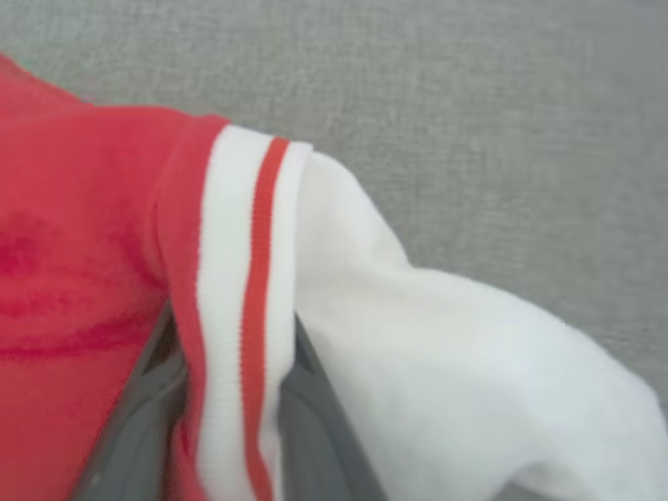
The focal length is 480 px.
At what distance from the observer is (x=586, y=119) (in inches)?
6.68

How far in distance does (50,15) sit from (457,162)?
149mm

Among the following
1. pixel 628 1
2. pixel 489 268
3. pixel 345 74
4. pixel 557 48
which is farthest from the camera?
pixel 628 1

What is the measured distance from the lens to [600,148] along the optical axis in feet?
0.542

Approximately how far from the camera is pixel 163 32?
16.0cm

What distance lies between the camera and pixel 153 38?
15.8cm

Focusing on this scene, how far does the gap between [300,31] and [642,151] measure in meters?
0.113

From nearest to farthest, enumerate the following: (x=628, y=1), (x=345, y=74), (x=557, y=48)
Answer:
(x=345, y=74), (x=557, y=48), (x=628, y=1)

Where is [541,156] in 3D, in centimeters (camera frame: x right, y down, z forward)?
(6.0, -2.7, 16.0)

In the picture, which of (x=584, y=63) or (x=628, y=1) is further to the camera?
(x=628, y=1)

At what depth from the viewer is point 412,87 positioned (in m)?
0.164

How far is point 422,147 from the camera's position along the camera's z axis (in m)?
0.154

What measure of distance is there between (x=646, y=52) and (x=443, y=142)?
0.286 feet

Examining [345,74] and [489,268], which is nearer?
[489,268]

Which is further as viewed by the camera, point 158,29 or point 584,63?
point 584,63

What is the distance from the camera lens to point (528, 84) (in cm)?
17.2

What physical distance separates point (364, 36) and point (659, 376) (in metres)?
0.131

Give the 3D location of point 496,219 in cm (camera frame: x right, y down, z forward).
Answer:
(4.4, -0.8, 14.8)

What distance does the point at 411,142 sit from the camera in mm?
154

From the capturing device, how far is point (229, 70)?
15.6 cm

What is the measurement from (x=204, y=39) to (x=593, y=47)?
5.18 inches

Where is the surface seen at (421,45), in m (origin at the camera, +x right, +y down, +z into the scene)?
(0.028, -0.068, 0.173)
